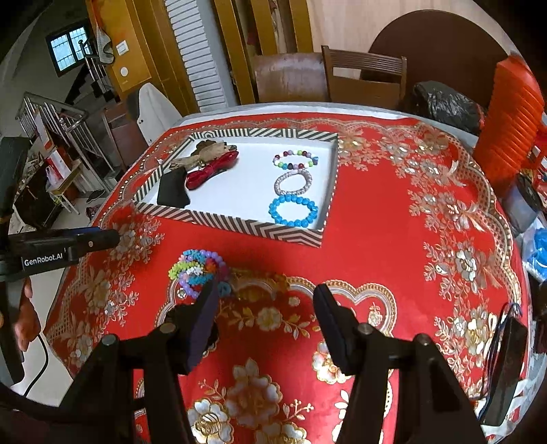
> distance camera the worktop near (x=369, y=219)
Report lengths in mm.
About 262 mm from the camera.
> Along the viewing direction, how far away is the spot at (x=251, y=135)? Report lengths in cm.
Roughly 40.1 cm from the viewpoint.
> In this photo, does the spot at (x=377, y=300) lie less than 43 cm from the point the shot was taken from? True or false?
True.
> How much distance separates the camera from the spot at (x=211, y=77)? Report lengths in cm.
It's about 89.8 cm away.
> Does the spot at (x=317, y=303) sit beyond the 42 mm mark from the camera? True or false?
True.
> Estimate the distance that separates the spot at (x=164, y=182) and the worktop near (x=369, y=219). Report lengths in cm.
Close to 33.7 cm.
